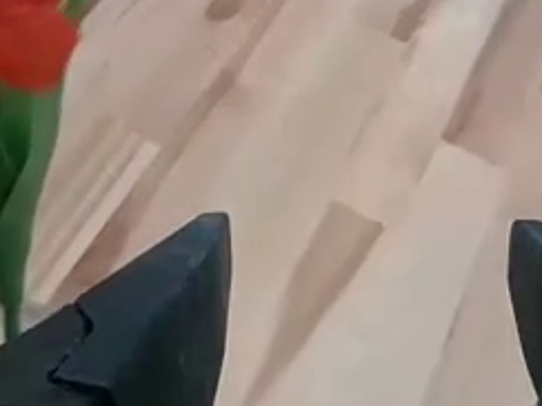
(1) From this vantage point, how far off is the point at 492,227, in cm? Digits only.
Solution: 39.0
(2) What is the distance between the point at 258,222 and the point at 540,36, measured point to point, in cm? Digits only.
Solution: 23.8
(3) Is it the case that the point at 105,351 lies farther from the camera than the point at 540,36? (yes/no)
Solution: no
